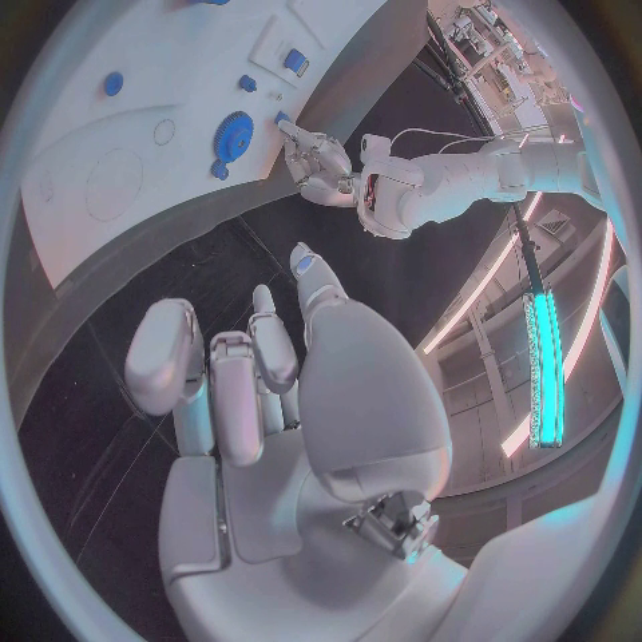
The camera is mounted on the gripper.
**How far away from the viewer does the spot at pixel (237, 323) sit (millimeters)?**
770 millimeters or so.

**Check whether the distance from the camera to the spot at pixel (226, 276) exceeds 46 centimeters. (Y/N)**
Y.

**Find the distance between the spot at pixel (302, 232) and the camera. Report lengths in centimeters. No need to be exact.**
Close to 92 centimeters.

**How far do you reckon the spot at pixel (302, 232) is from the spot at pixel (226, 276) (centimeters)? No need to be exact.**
Around 43 centimeters.

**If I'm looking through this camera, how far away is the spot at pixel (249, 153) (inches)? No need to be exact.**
Roughly 9 inches from the viewpoint.

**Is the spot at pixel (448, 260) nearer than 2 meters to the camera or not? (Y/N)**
Y.

